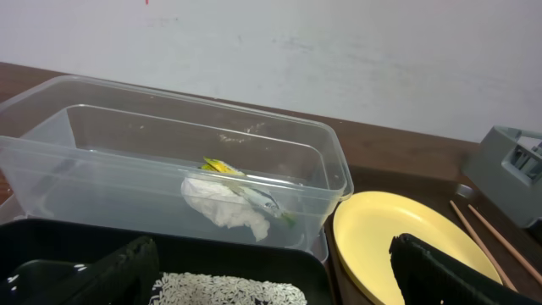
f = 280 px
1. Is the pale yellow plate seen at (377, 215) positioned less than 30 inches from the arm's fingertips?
Yes.
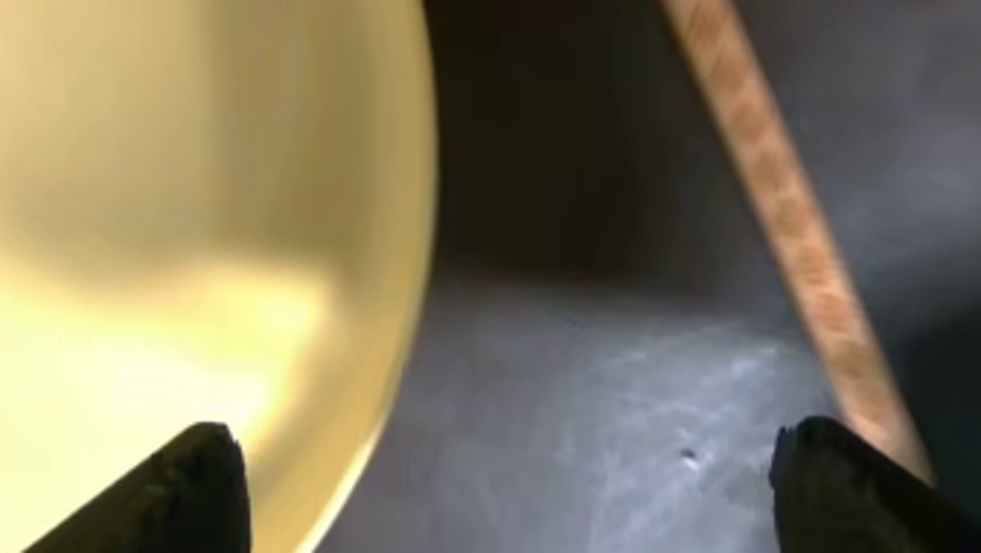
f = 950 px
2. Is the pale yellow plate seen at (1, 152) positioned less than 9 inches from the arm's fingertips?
Yes.
